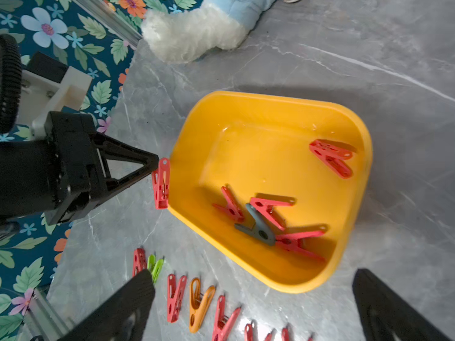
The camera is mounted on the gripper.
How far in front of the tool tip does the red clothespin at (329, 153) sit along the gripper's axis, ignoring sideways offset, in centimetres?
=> Roughly 14.7 centimetres ahead of the tips.
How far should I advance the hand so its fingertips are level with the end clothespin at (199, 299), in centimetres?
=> Approximately 10.9 centimetres.
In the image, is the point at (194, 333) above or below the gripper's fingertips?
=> The point at (194, 333) appears below the gripper's fingertips in the image.
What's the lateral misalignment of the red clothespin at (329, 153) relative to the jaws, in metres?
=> Roughly 0.089 metres to the right for the red clothespin at (329, 153).
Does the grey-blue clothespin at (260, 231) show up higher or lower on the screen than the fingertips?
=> In the image, the grey-blue clothespin at (260, 231) appears higher than the fingertips.
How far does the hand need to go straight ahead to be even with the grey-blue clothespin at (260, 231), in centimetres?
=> Around 12.7 centimetres to go.
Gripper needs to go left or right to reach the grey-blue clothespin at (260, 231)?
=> Confirmed: right.
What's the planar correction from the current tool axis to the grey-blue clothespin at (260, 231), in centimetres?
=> To center the grey-blue clothespin at (260, 231) on the tool axis, the gripper moves 1.4 centimetres to the right and 9.3 centimetres down.
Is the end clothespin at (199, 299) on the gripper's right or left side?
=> Left, as far as I can tell.
